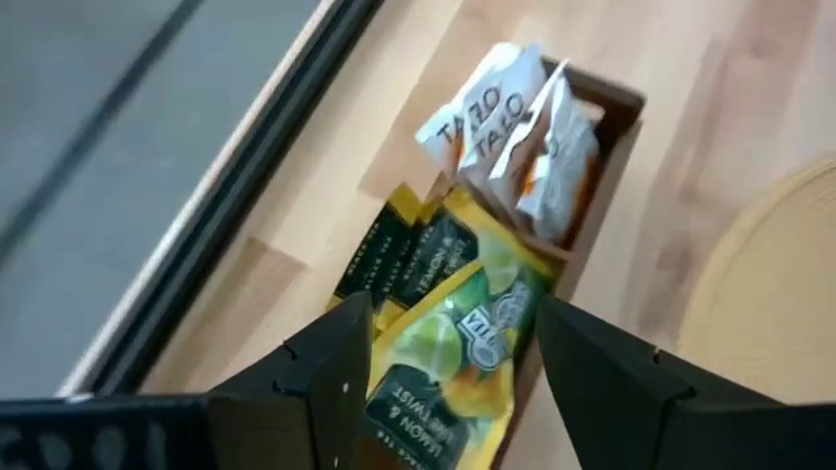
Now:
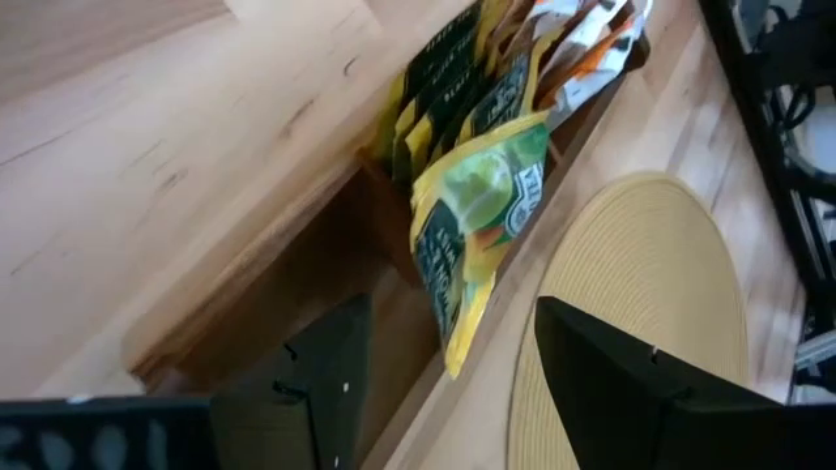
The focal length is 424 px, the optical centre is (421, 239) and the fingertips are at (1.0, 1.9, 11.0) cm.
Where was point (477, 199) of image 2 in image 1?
[435, 351]
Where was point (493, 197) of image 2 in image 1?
[447, 347]
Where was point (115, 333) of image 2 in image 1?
out of view
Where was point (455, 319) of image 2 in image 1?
[457, 454]
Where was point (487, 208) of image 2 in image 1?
[450, 355]
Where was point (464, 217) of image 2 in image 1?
[433, 367]
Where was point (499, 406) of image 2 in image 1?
out of view
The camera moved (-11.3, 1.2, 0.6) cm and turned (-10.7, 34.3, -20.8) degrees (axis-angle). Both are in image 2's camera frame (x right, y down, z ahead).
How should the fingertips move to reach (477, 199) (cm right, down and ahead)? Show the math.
In image 1: (435, 351)
Lens distortion: small
Without the rotation = (435, 351) rotated by (10.7, -34.3, 20.8) degrees = (125, 228)
Parallax in x = 125 - 477 = -352 px
Pixels from centre = 125 - 421 = -296 px
Depth = (focal length × move right - pixels from centre × move ahead) / parallax = (424 × (-11.3) - (-296) × 0.6) / (-352) = (-4791.2 - (-177.6)) / (-352) = -4613.6 / (-352) = 13.1 cm
Right of the camera = (x - centre x) × depth / focal length = (477 - 421) × 13.1 / 424 = 1.7 cm
Down from the camera = (y - centre y) × depth / focal length = (199 - 239) × 13.1 / 424 = -1.2 cm
Offset = (right, down, depth) - fingertips = (1.7, -1.2, 13.1) - (1.0, 1.9, 11.0) = (0.7, -3.1, 2.1) cm
Is that point where the fingertips would close? no
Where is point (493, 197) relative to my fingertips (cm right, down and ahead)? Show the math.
In image 1: (447, 347)
Lens distortion: small
Without the rotation = (447, 347) rotated by (10.7, -34.3, 20.8) degrees = (143, 228)
Parallax in x = 143 - 493 = -350 px
Pixels from centre = 143 - 421 = -278 px
Depth = (focal length × move right - pixels from centre × move ahead) / parallax = (424 × (-11.3) - (-278) × 0.6) / (-350) = (-4791.2 - (-166.8)) / (-350) = -4624.4 / (-350) = 13.2 cm
Right of the camera = (x - centre x) × depth / focal length = (493 - 421) × 13.2 / 424 = 2.2 cm
Down from the camera = (y - centre y) × depth / focal length = (197 - 239) × 13.2 / 424 = -1.3 cm
Offset = (right, down, depth) - fingertips = (2.2, -1.3, 13.2) - (1.0, 1.9, 11.0) = (1.2, -3.2, 2.2) cm
Is that point where the fingertips would close? no
